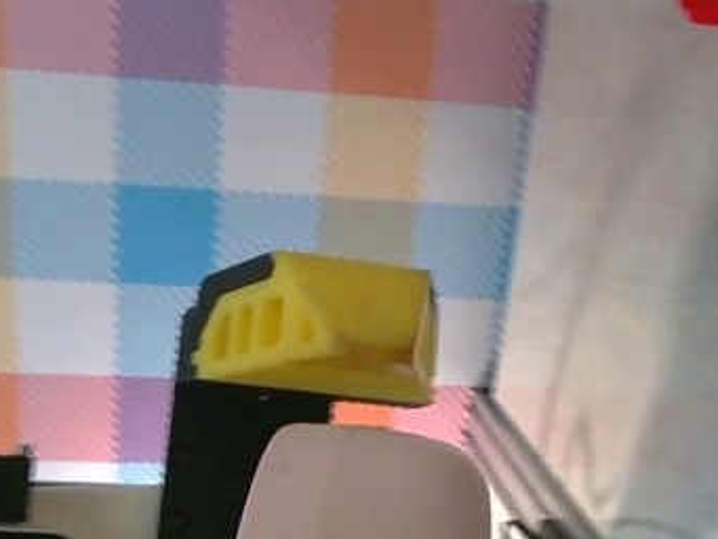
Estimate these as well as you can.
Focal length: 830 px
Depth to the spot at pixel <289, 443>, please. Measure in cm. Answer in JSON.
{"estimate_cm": 9}
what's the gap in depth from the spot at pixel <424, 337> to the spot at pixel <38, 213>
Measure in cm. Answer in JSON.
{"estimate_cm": 55}
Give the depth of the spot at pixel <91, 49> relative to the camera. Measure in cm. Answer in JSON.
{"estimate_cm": 68}
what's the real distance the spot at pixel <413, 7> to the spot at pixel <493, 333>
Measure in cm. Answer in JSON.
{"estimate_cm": 30}
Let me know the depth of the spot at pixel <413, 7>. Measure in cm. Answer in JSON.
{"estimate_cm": 71}
